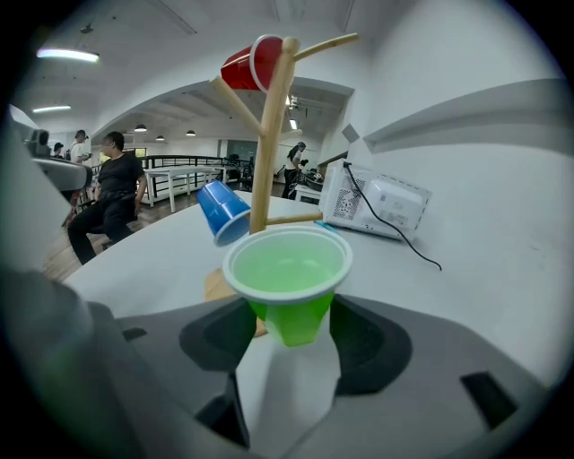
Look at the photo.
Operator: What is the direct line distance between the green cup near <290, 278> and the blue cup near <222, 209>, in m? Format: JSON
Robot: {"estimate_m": 0.114}
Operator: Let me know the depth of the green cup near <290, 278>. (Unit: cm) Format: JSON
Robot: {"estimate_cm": 9.4}
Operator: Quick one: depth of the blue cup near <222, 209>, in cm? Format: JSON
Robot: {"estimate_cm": 15.0}
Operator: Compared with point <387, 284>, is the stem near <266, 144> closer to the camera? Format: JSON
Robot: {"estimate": true}
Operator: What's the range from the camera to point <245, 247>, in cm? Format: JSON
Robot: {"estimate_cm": 9.1}
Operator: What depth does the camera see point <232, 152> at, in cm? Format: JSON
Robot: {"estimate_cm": 485.4}
